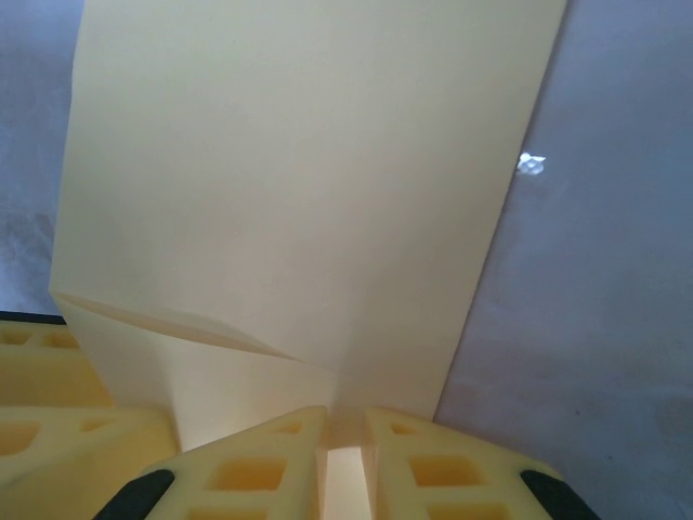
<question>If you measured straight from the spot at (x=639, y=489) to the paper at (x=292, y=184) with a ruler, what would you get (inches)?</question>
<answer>3.1 inches</answer>
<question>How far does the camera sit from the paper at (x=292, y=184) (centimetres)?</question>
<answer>8.2 centimetres</answer>
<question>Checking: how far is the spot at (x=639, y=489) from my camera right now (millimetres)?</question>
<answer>68 millimetres</answer>
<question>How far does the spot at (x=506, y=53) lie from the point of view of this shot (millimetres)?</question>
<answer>61 millimetres</answer>
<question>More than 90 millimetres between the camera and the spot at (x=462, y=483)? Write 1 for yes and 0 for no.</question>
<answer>0</answer>
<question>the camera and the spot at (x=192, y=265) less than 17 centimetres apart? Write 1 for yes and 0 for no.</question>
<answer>1</answer>
